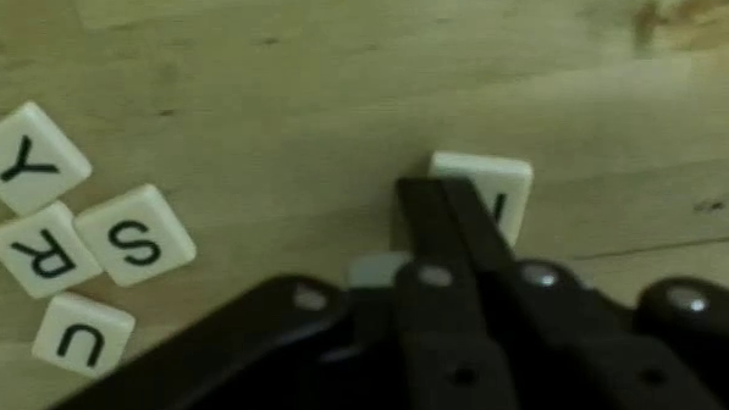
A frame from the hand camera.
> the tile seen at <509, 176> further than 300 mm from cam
No.
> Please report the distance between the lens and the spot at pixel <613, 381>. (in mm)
101 mm.
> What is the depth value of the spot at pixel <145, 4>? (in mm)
155 mm.
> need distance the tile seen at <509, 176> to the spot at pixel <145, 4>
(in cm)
7.6 cm.
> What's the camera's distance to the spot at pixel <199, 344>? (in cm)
11.0 cm.
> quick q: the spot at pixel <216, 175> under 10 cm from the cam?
No.
